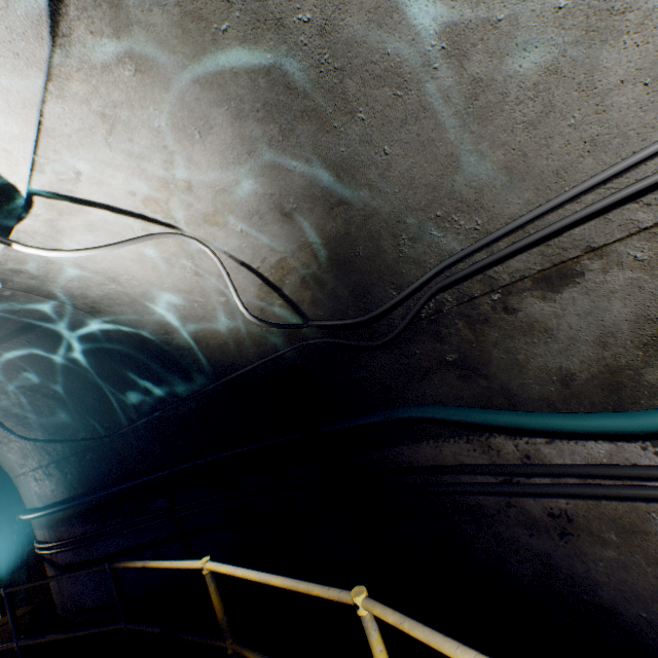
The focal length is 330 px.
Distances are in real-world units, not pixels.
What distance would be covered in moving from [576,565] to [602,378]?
1.26 m

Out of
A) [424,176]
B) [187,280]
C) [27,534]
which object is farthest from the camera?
[27,534]

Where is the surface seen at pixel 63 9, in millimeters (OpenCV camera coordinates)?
(-1056, -1269, 1308)

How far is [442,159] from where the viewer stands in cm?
168

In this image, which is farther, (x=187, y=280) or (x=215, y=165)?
(x=187, y=280)

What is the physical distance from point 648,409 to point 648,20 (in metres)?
1.52

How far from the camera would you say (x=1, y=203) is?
77.4 inches

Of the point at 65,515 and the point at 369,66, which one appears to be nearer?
the point at 369,66

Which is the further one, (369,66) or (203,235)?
(203,235)

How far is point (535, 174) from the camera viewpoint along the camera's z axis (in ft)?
5.03

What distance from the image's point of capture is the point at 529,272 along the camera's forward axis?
177 cm

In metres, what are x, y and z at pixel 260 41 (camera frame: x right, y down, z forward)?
(-0.30, -1.27, 1.45)

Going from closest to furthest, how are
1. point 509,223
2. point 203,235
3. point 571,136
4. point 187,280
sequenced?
point 571,136 → point 509,223 → point 203,235 → point 187,280

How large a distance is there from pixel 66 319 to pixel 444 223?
148 inches

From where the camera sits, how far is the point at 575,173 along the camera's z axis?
146 centimetres

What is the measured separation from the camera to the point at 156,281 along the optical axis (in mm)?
2990

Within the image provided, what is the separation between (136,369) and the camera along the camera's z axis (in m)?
3.96

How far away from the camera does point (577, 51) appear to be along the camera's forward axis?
4.02ft

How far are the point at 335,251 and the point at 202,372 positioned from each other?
2.33 m

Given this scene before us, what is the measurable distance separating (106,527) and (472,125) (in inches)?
234

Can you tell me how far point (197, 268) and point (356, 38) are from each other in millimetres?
2033

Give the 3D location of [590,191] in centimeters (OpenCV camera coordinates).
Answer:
(116, -61, 146)

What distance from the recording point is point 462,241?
6.24 ft
